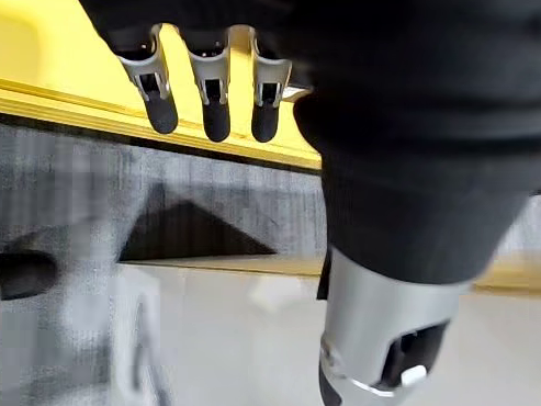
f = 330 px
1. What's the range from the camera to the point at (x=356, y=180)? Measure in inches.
Roughly 3 inches.
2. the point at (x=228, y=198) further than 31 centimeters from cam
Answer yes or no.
Yes.
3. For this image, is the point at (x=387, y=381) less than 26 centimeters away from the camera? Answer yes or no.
Yes.
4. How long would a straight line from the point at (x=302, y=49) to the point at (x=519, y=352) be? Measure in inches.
Roughly 5 inches.
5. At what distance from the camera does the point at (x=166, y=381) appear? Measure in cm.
Roughly 39 centimeters.
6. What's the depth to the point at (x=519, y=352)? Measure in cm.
Roughly 11 centimeters.
